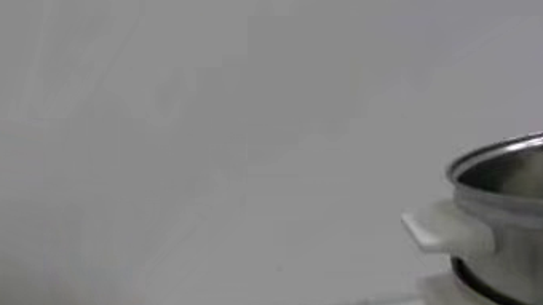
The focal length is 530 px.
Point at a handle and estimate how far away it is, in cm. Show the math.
Pixel: (444, 230)
Edges: (406, 228), (489, 228)
Span in the image = 489 - 406 = 83 px
Actual span: about 5.7 cm
Depth = focal length * actual span / span in the image = 530 * 5.7 / 83 = 36.4 cm
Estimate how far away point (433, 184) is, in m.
0.663
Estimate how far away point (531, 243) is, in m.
0.302
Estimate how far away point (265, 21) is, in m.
0.633
